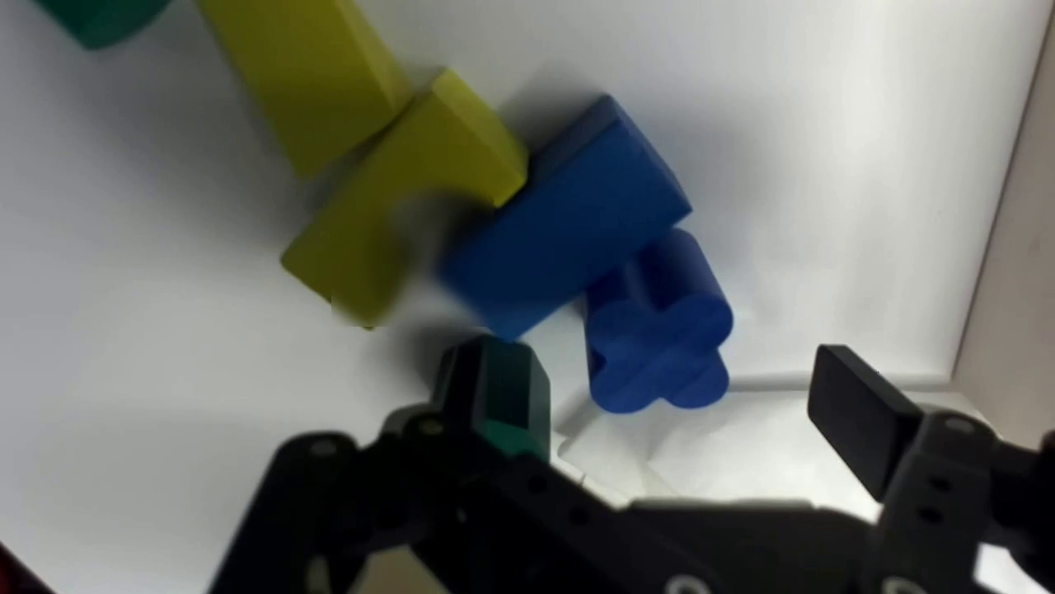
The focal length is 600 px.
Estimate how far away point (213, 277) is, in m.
0.184
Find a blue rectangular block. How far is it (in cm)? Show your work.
Position in the image: (602, 203)
Endpoints: (467, 304), (653, 149)
Size in the image = √((653 − 467)² + (304 − 149)²) = 242 px
Real size ≈ 5.6 cm
Distance from the camera = focal length × real size ÷ size in the image = 600 × 5.6 ÷ 242 = 13.9 cm
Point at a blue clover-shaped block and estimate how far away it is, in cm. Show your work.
Position in the image: (657, 306)
Endpoints: (586, 325), (732, 315)
Size in the image = √((732 − 586)² + (325 − 315)²) = 146 px
Real size ≈ 3.2 cm
Distance from the camera = focal length × real size ÷ size in the image = 600 × 3.2 ÷ 146 = 13.2 cm
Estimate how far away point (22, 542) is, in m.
0.245
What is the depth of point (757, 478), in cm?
20.6
